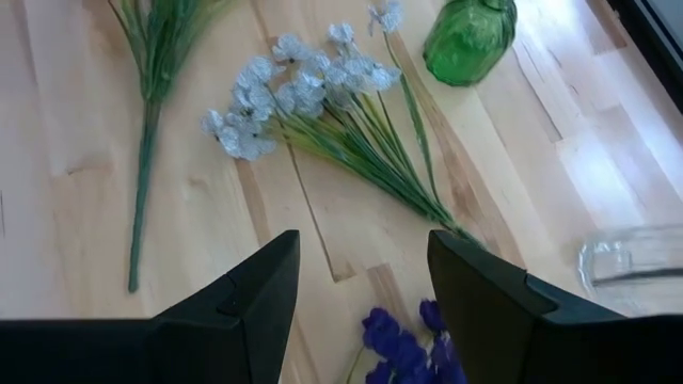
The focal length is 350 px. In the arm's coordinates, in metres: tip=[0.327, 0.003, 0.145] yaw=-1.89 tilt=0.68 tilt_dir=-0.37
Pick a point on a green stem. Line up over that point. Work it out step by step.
Green stem: at (153, 107)
Spot straight below the gripper: (345, 278)
Offset right in the picture ≈ -0.155 m
Offset up in the picture ≈ 0.131 m
Picture right, in the arm's axes = (cos(yaw), sin(yaw)) = (cos(-1.89), sin(-1.89)) = (-0.314, -0.949)
Picture up, in the arm's axes = (-sin(yaw), cos(yaw)) = (0.949, -0.314)
Move = offset right × picture right + offset up × picture up = -0.155 × (-0.314, -0.949) + 0.131 × (0.949, -0.314) = (0.173, 0.106) m
Target = tip + move = (0.327, 0.003) + (0.173, 0.106) = (0.500, 0.109) m
Distance to move = √(0.173² + 0.106²) = 0.203 m
Lined up before the move (within 0.02 m)? 0.203 ≥ 0.02, so no
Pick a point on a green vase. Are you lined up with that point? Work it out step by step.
Green vase: at (471, 37)
Spot straight below the gripper: (345, 278)
Offset right in the picture ≈ 0.096 m
Offset up in the picture ≈ 0.179 m
Picture right, in the arm's axes = (cos(yaw), sin(yaw)) = (cos(-1.89), sin(-1.89)) = (-0.314, -0.949)
Picture up, in the arm's axes = (-sin(yaw), cos(yaw)) = (0.949, -0.314)
Move = offset right × picture right + offset up × picture up = 0.096 × (-0.314, -0.949) + 0.179 × (0.949, -0.314) = (0.140, -0.147) m
Target = tip + move = (0.327, 0.003) + (0.140, -0.147) = (0.467, -0.144) m
Distance to move = √(0.140² + (-0.147)²) = 0.203 m
Lined up (within 0.02 m)? 0.203 ≥ 0.02, so no
